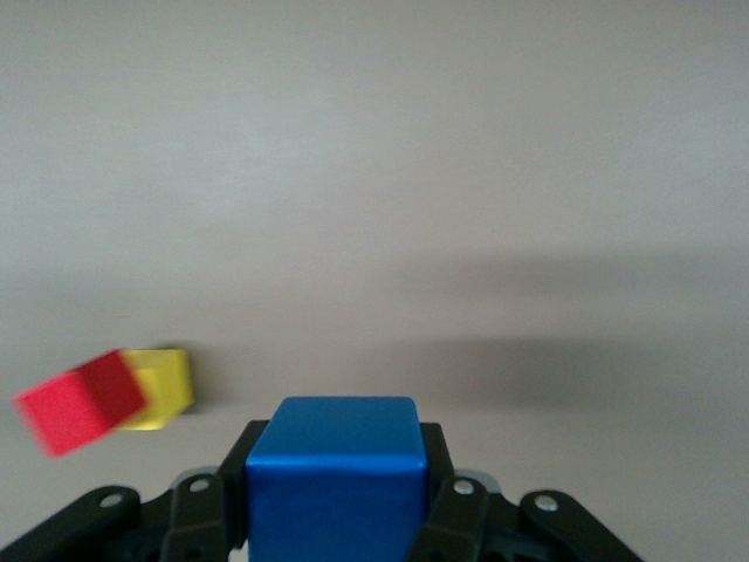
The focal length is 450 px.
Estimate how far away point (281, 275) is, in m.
0.359
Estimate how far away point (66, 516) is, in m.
0.103
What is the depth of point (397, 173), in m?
0.336
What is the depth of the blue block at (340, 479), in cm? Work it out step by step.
Real size ≈ 4.8 cm
Opposite edges: (246, 479), (426, 479)
Size in the image = 426 - 246 = 180 px
Depth = focal length · real size / size in the image = 450 · 4.8 / 180 = 12.0 cm
